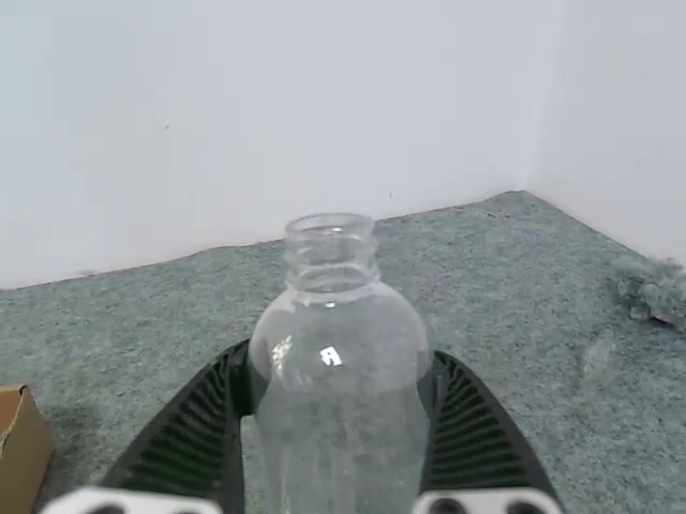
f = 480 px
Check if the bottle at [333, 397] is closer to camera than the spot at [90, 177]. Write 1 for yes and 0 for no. 1
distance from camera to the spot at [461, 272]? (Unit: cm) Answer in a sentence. The estimated depth of the spot at [461, 272] from the camera is 48 cm.
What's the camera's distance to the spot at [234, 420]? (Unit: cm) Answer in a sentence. The range from the camera to the spot at [234, 420] is 10 cm.
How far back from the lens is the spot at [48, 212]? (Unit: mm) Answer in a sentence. The spot at [48, 212] lies at roughly 439 mm from the camera.
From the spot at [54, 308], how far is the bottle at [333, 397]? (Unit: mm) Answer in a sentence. A straight line from the spot at [54, 308] to the bottle at [333, 397] would be 406 mm long.
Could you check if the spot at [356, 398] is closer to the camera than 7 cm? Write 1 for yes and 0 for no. 0
